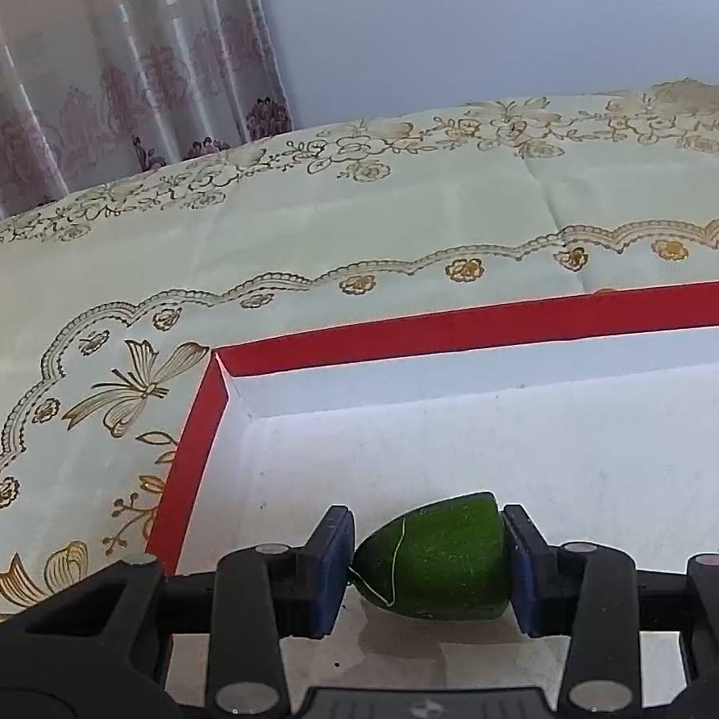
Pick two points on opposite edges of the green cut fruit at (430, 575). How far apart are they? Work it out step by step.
Actual span ≈ 2.6 cm
Endpoints: (420, 508), (437, 619)
Span in pixels = √((437 − 420)² + (619 − 508)²) = 112 px
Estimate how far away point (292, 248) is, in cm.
33.2
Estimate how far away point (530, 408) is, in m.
0.213
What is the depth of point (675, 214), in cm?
30.6
